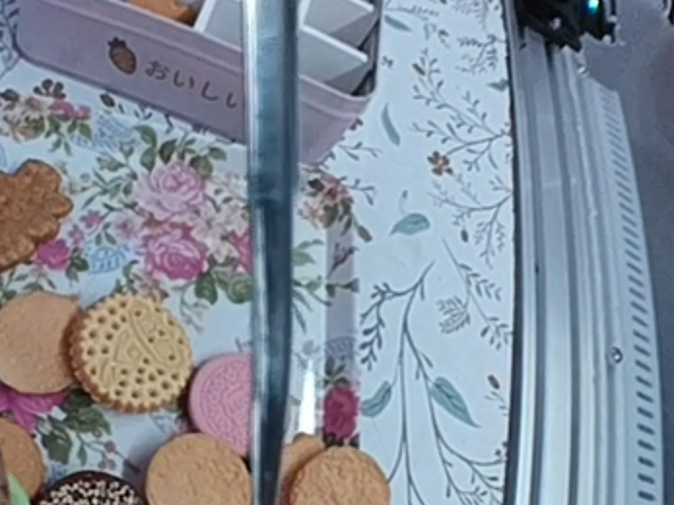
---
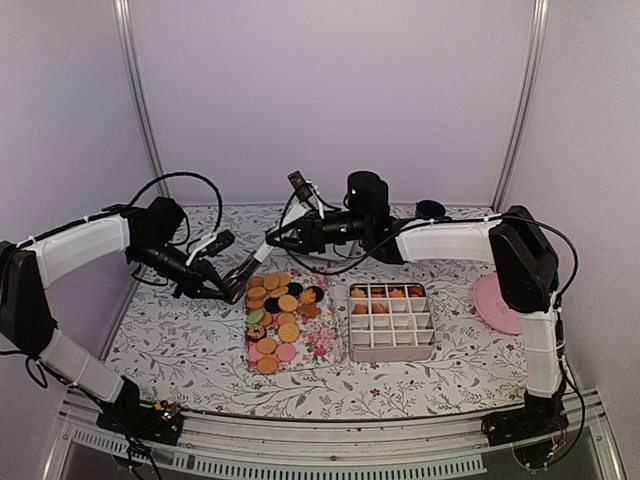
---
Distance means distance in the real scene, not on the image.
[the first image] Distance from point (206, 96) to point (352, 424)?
16.9 centimeters or so.
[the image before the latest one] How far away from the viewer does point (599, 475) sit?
Looks like 34.8 centimeters.
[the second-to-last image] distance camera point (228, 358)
Maybe 26.7 centimeters.
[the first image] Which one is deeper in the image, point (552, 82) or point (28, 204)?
point (552, 82)
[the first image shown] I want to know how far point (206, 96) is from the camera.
It's roughly 31.3 centimeters from the lens.
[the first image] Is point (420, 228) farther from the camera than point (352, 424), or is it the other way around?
That's point (420, 228).
